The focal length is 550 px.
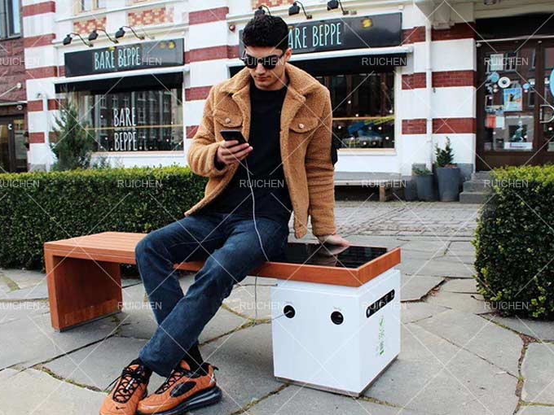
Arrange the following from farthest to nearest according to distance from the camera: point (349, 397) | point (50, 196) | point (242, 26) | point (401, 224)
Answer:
point (242, 26) → point (401, 224) → point (50, 196) → point (349, 397)

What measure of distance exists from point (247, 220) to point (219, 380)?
839mm

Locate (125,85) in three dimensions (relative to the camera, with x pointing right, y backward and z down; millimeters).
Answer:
(-3894, -14390, -3148)

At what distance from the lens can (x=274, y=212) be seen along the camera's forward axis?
292 cm

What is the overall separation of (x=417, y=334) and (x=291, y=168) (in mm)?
1371

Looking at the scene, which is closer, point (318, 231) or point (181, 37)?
point (318, 231)

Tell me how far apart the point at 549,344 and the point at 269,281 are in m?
2.44

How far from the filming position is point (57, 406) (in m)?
2.63

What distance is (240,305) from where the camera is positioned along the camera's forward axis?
4.15 meters

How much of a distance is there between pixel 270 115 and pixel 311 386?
1413mm

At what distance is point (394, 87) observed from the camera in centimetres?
1157

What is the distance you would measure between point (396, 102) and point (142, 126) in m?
6.95

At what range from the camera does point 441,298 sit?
413 centimetres

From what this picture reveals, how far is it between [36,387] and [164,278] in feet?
2.87

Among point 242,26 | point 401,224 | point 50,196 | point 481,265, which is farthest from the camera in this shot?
point 242,26

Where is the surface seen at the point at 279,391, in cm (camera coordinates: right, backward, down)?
(1, -270, 90)

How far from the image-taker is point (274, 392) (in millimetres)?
2693

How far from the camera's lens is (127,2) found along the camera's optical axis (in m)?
14.6

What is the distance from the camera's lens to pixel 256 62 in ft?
9.24

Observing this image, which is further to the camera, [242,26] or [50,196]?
[242,26]

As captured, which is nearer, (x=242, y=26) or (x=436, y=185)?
(x=436, y=185)

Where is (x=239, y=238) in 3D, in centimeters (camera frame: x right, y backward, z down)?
(-18, -272, 15)

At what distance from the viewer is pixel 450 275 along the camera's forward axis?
479 centimetres
